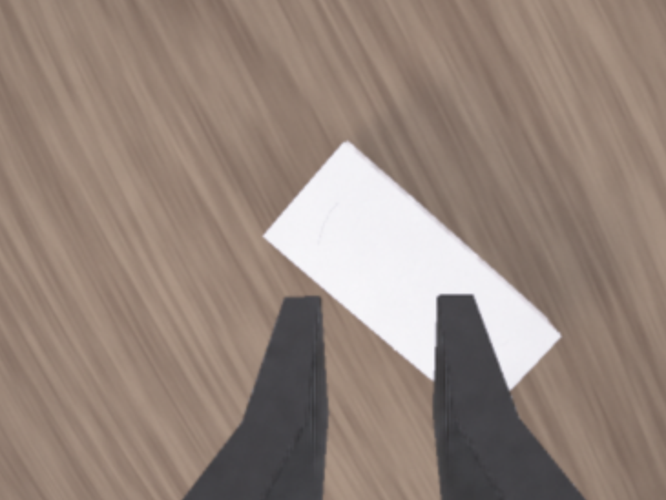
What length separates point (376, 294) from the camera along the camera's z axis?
19.3 cm

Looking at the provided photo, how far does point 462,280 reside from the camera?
0.19m

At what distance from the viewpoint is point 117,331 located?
0.22 metres

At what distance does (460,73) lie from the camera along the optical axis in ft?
0.67

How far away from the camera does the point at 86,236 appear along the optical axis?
0.717 ft
